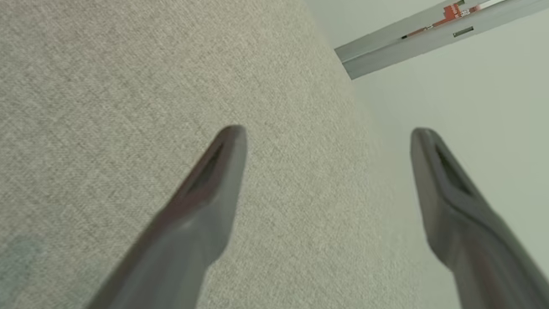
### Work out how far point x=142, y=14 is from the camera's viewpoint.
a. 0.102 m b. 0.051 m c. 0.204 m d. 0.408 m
c. 0.204 m

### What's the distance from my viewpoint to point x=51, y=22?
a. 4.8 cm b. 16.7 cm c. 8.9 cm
b. 16.7 cm

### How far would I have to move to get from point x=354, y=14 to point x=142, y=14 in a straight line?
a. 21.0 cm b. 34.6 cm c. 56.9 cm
c. 56.9 cm

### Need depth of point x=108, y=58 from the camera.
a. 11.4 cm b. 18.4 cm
b. 18.4 cm

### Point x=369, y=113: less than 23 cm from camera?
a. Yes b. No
b. No

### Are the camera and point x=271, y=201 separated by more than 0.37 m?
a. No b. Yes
a. No

